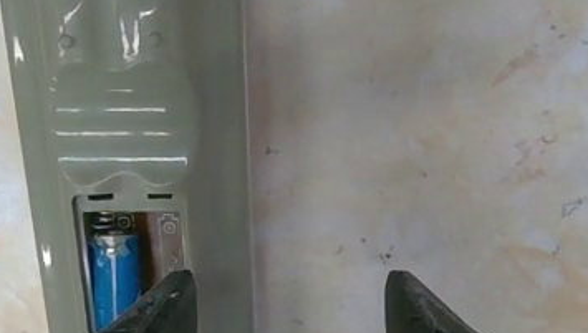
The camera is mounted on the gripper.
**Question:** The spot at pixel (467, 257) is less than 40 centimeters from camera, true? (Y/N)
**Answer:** Y

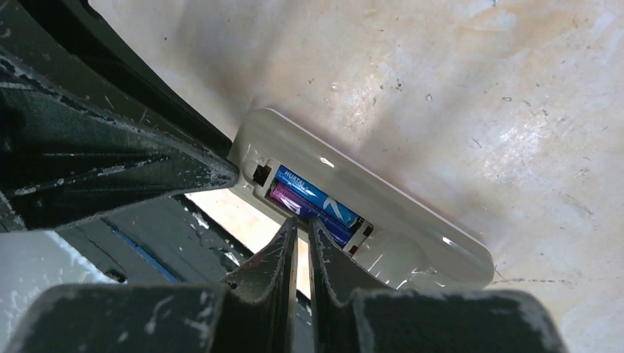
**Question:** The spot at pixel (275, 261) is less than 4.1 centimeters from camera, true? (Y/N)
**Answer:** N

